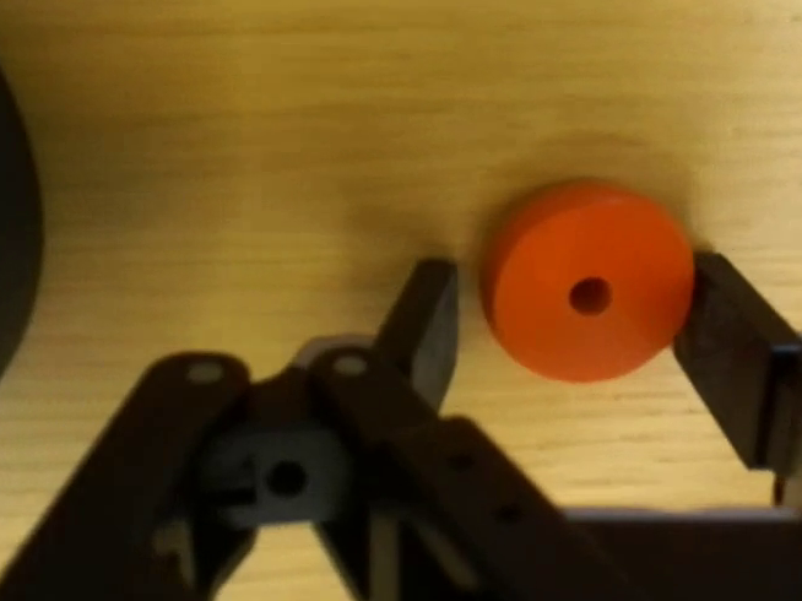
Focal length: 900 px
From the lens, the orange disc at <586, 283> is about 6.3 inches away.
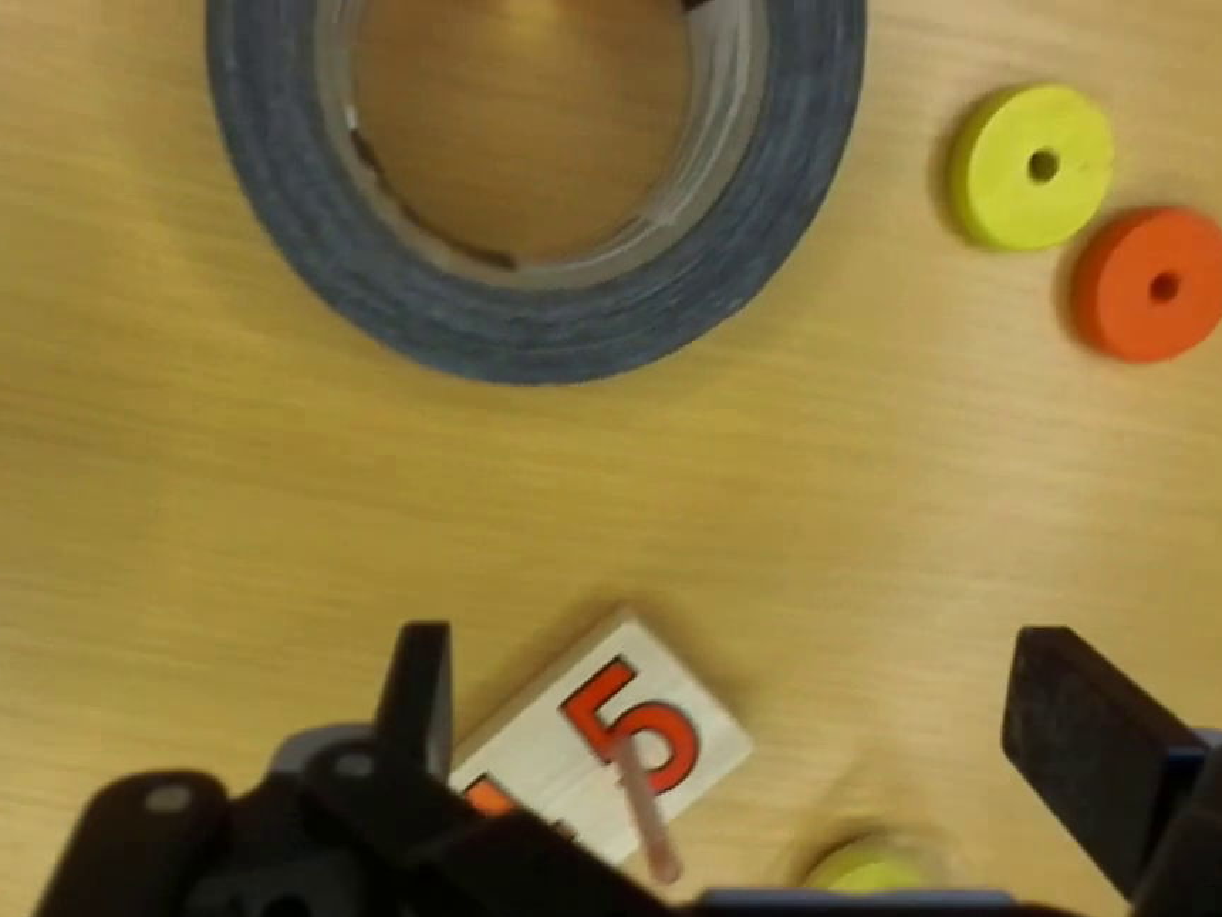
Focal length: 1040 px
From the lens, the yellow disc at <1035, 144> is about 9.4 inches away.
